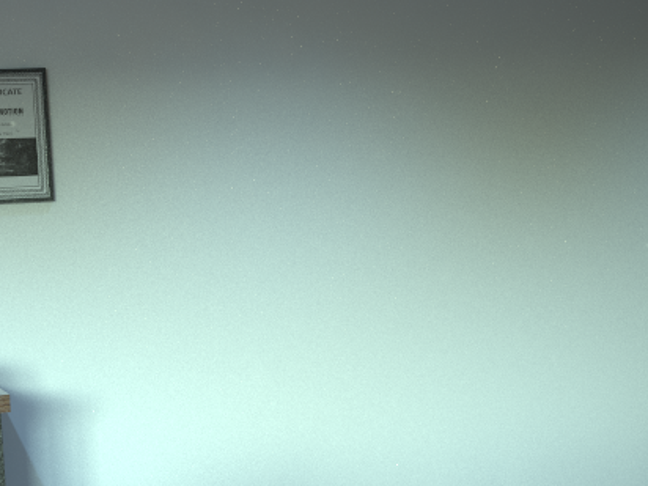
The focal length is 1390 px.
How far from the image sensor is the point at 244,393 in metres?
5.24

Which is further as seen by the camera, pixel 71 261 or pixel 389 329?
pixel 389 329

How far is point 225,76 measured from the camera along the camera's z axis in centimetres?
528

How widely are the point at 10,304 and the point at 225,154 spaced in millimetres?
984

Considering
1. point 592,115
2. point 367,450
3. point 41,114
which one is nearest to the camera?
point 41,114

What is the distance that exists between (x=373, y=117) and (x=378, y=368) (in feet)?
3.16

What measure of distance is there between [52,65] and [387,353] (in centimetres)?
167

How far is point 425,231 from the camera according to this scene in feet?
18.0

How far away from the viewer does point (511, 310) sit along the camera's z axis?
5583 millimetres

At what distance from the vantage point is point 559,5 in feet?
18.7

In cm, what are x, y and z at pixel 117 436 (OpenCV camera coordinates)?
(-76, 71, 508)

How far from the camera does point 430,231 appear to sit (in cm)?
550

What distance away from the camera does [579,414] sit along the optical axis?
5.65 metres

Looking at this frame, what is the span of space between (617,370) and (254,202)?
5.34 ft

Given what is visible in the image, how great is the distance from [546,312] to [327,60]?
131 cm

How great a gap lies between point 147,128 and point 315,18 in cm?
78

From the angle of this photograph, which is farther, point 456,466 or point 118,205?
point 456,466

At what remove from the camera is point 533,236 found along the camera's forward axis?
18.5 ft

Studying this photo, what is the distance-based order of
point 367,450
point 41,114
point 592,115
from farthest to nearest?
point 592,115 → point 367,450 → point 41,114

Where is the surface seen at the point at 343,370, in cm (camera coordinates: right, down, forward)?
(7, 49, 536)

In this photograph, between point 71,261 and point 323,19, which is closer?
point 71,261

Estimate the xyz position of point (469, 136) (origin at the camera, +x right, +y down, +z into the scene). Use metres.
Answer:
(0.56, -0.41, 5.56)

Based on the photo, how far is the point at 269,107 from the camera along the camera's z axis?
532 cm
